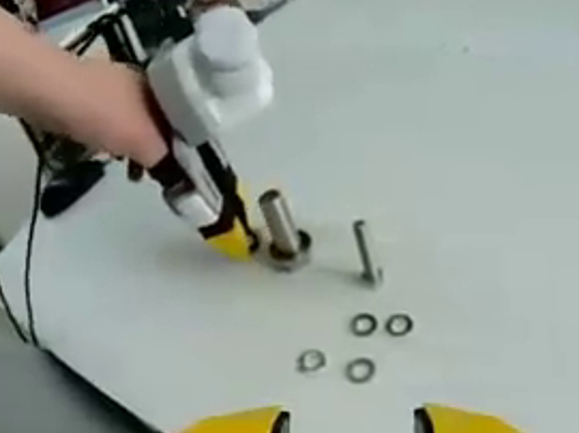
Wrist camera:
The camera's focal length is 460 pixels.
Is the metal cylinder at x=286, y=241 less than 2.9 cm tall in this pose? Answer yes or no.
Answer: no
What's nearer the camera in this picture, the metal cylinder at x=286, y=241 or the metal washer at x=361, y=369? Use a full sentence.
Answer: Out of the metal cylinder at x=286, y=241 and the metal washer at x=361, y=369, closest to the camera is the metal washer.
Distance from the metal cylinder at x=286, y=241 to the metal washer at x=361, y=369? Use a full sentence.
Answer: The Euclidean distance from the metal washer at x=361, y=369 to the metal cylinder at x=286, y=241 measures 12.1 cm.
